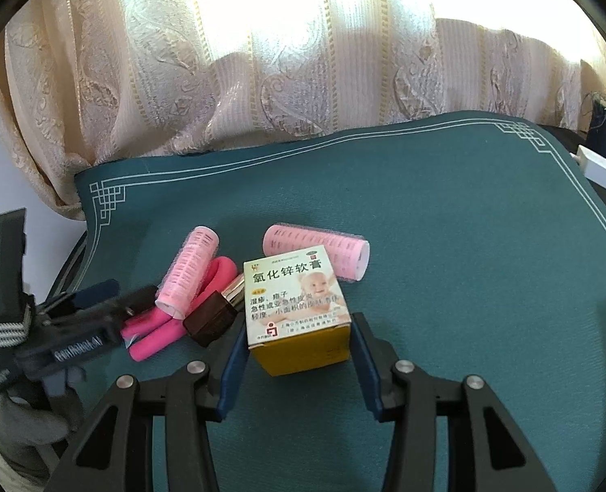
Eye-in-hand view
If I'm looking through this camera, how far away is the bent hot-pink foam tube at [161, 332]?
About 6.1 inches from the camera.

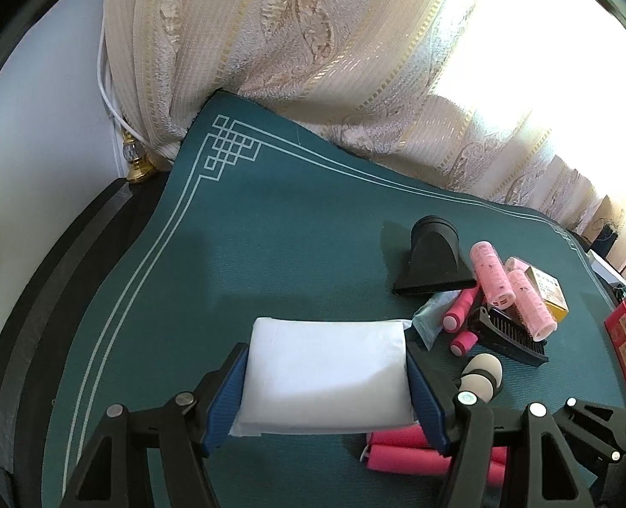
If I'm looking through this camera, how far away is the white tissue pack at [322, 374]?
About 3.7 inches from the camera.

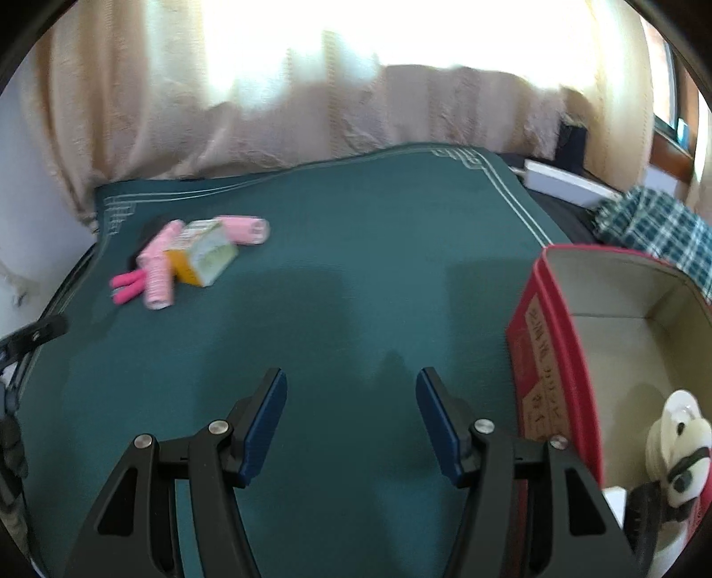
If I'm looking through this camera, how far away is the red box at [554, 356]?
About 3.3 inches from the camera.

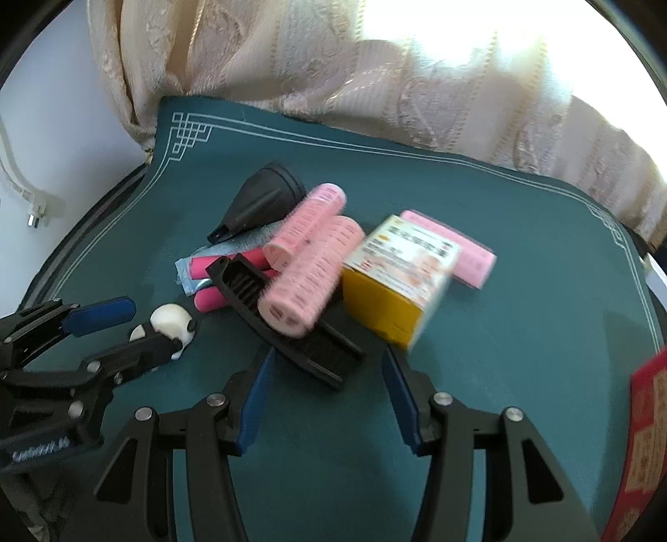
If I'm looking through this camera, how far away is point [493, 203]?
About 8.5 inches from the camera.

